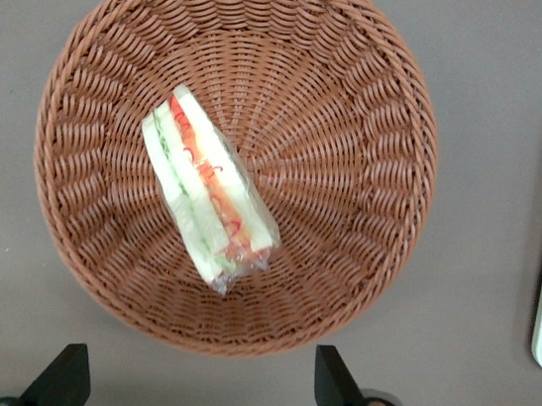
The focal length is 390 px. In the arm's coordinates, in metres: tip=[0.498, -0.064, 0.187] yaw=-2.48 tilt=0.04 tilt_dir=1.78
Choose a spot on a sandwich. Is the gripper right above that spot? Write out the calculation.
Sandwich: at (205, 188)
Going straight down, the gripper lands at: (222, 243)
Offset right in the image ≈ -0.006 m
Offset up in the image ≈ 0.061 m
Image right, in the arm's axes = (cos(yaw), sin(yaw)) = (cos(-2.48), sin(-2.48)) = (-0.789, -0.614)
Image up, in the arm's axes = (-sin(yaw), cos(yaw)) = (0.614, -0.789)
Move = offset right × image right + offset up × image up = -0.006 × (-0.789, -0.614) + 0.061 × (0.614, -0.789) = (0.042, -0.044) m
Target = tip + move = (0.498, -0.064) + (0.042, -0.044) = (0.540, -0.108) m
Distance to move = √(0.042² + (-0.044)²) = 0.061 m
Lined up (within 0.02 m)? 0.061 ≥ 0.02, so no
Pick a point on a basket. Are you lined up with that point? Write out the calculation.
Basket: at (350, 164)
Going straight down, the gripper lands at: (222, 243)
Offset right in the image ≈ 0.106 m
Offset up in the image ≈ 0.071 m
Image right, in the arm's axes = (cos(yaw), sin(yaw)) = (cos(-2.48), sin(-2.48)) = (-0.789, -0.614)
Image up, in the arm's axes = (-sin(yaw), cos(yaw)) = (0.614, -0.789)
Move = offset right × image right + offset up × image up = 0.106 × (-0.789, -0.614) + 0.071 × (0.614, -0.789) = (-0.040, -0.121) m
Target = tip + move = (0.498, -0.064) + (-0.040, -0.121) = (0.458, -0.185) m
Distance to move = √((-0.040)² + (-0.121)²) = 0.127 m
Lined up (within 0.02 m)? 0.127 ≥ 0.02, so no
